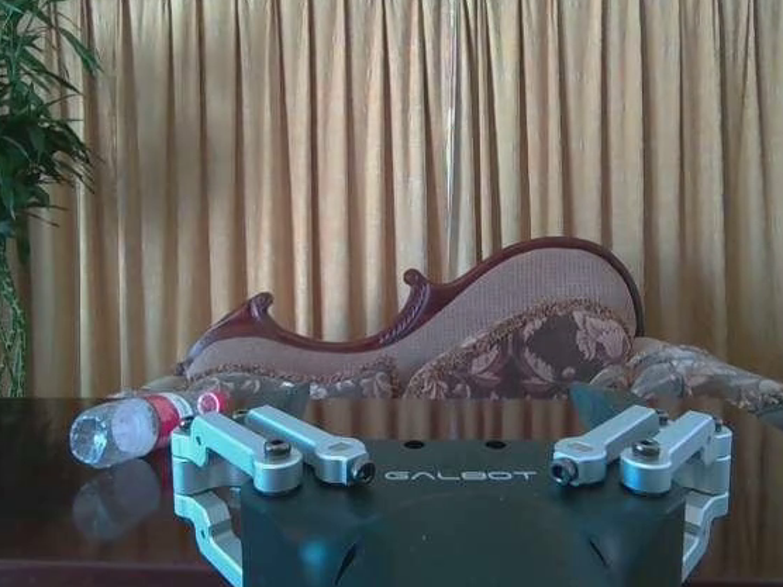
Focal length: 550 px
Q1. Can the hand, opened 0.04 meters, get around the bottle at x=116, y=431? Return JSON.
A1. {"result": false}

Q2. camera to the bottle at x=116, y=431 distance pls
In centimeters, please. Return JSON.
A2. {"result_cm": 54.3}

